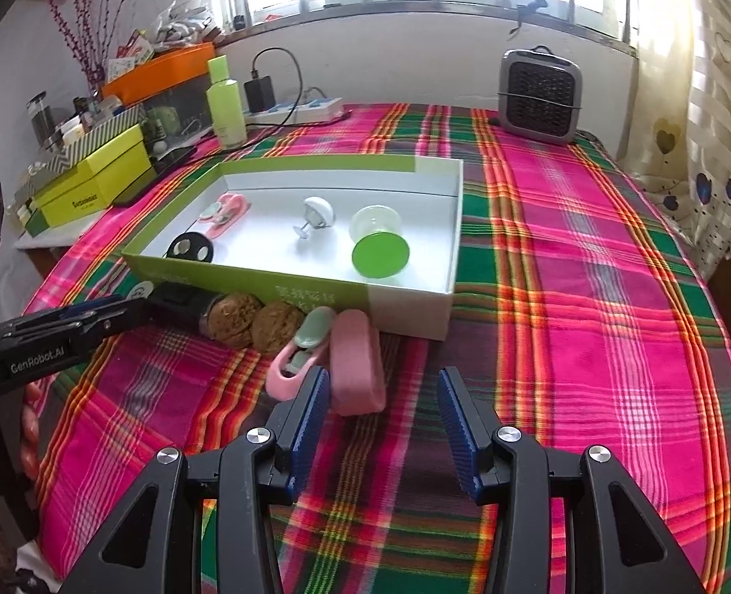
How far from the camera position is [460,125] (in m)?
0.40

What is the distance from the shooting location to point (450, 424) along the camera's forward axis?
0.09 m

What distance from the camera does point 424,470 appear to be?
0.11 m

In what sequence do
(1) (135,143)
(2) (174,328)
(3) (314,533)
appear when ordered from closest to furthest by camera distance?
(3) (314,533)
(2) (174,328)
(1) (135,143)

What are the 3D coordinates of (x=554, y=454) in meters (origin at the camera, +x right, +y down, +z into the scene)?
(0.053, 0.045, 0.068)

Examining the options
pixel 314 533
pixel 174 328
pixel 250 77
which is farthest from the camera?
pixel 250 77

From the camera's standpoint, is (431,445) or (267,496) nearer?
(267,496)

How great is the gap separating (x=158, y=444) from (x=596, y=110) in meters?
0.83

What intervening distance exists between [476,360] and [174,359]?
174 mm

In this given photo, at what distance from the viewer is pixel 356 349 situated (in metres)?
0.14

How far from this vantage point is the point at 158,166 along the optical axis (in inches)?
15.75

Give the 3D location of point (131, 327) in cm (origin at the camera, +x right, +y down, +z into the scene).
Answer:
(-15.0, 1.9, 15.9)

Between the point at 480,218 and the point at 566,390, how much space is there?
0.15 meters

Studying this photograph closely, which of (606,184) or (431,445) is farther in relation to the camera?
(606,184)

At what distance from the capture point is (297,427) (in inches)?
3.28

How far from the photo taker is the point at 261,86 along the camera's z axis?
44.8 cm

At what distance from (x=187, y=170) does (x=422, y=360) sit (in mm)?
439

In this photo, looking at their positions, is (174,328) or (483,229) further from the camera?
(483,229)

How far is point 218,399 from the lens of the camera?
145 millimetres

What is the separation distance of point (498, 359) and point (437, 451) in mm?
57

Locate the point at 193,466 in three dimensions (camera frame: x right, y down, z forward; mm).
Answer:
(-48, 47, 68)

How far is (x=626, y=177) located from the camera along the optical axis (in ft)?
0.94

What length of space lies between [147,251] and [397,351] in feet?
0.71
